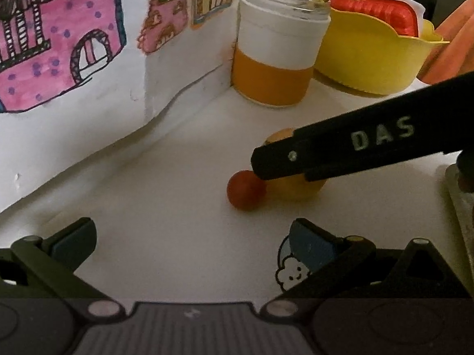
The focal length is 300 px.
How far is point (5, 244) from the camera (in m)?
0.140
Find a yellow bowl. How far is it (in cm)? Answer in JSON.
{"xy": [362, 54], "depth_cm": 26.8}
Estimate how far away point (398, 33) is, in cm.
25.9
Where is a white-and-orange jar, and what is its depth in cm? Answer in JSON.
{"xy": [282, 28], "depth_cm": 22.5}
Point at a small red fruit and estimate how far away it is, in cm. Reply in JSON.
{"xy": [246, 190], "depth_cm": 17.9}
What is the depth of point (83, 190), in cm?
18.0
